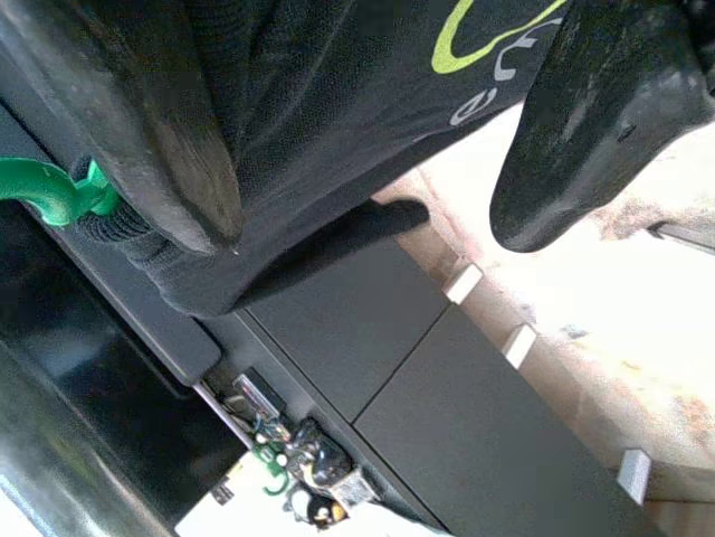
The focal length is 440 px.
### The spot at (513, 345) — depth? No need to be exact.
98 centimetres

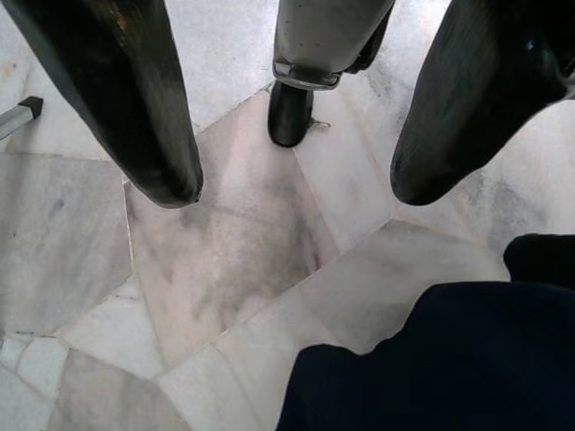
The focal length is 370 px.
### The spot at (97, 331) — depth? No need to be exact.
67 centimetres

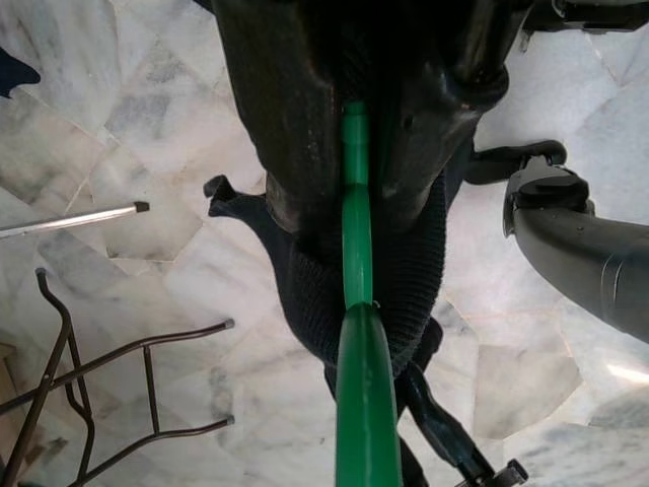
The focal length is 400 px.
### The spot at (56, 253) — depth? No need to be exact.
110 centimetres

